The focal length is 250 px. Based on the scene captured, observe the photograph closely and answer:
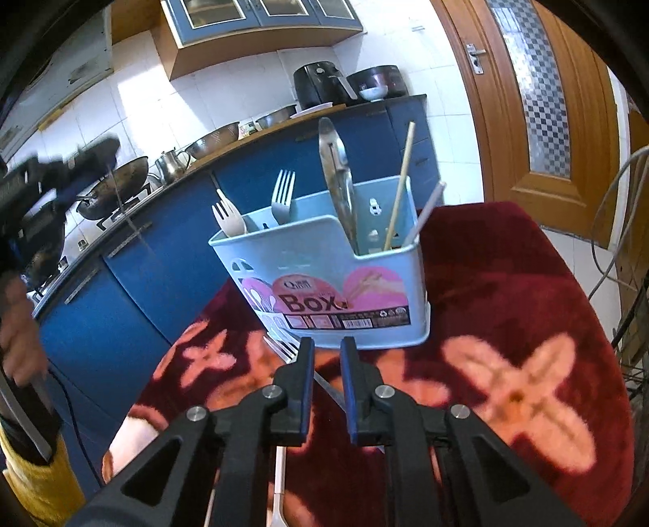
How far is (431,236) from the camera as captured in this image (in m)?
0.354

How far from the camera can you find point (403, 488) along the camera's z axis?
4.1 cm

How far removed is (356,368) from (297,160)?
0.796 meters

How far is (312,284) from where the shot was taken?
0.669 ft

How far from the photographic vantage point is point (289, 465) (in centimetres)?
15.7

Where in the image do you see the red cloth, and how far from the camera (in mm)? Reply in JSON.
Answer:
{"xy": [507, 304], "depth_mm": 209}

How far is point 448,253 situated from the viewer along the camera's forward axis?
1.018ft

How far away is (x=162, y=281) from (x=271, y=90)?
1164 mm

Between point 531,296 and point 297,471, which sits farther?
point 531,296

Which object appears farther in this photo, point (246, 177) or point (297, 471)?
point (246, 177)

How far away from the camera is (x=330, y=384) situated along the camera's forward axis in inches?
8.52

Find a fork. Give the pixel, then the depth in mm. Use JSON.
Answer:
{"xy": [325, 385], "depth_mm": 216}

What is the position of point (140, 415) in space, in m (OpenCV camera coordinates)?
(-0.255, 0.185, 0.233)

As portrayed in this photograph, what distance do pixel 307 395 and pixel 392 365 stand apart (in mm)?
153

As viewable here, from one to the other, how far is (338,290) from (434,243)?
0.211 metres

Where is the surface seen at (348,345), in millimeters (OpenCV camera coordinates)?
(11, 30, 114)

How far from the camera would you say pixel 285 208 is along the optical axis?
23.7cm

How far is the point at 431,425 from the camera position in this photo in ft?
0.215

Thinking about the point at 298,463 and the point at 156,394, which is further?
the point at 156,394

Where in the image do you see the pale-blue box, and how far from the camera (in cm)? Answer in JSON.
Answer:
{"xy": [325, 280], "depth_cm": 19.7}
